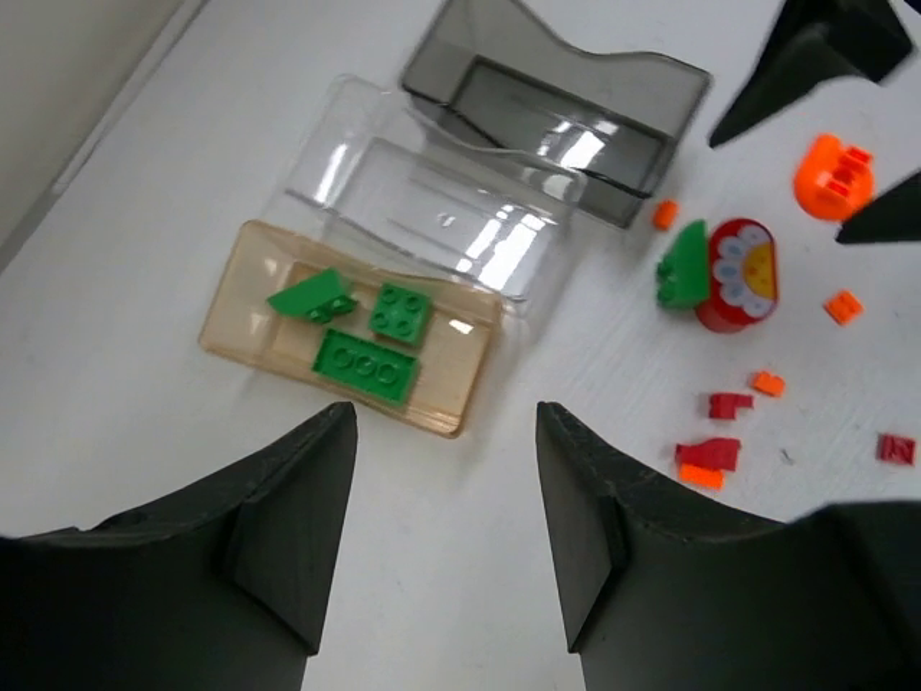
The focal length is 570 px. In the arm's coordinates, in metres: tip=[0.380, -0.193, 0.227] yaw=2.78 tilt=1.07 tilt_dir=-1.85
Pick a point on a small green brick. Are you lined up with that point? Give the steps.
Small green brick: at (400, 313)
Spot straight below the gripper: (505, 435)
Gap right in the image ≈ -0.062 m
Gap up in the image ≈ 0.075 m
Image right, in the arm's axes = (cos(yaw), sin(yaw)) = (cos(2.78), sin(2.78)) = (-0.935, 0.354)
Image up, in the arm's axes = (-sin(yaw), cos(yaw)) = (-0.354, -0.935)
Move = gap right × image right + gap up × image up = -0.062 × (-0.935, 0.354) + 0.075 × (-0.354, -0.935) = (0.031, -0.092) m
Target = tip + move = (0.380, -0.193) + (0.031, -0.092) = (0.411, -0.285) m
Length of the move = √(0.031² + (-0.092)²) = 0.097 m
Lined up (within 0.02 m)? 0.097 ≥ 0.02, so no
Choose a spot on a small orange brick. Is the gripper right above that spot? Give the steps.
Small orange brick: at (845, 308)
Spot straight below the gripper: (505, 435)
Gap right in the image ≈ 0.208 m
Gap up in the image ≈ 0.074 m
Image right, in the arm's axes = (cos(yaw), sin(yaw)) = (cos(2.78), sin(2.78)) = (-0.935, 0.354)
Image up, in the arm's axes = (-sin(yaw), cos(yaw)) = (-0.354, -0.935)
Move = gap right × image right + gap up × image up = 0.208 × (-0.935, 0.354) + 0.074 × (-0.354, -0.935) = (-0.221, 0.004) m
Target = tip + move = (0.380, -0.193) + (-0.221, 0.004) = (0.159, -0.189) m
Length of the move = √((-0.221)² + 0.004²) = 0.221 m
Lined up (within 0.02 m)? 0.221 ≥ 0.02, so no
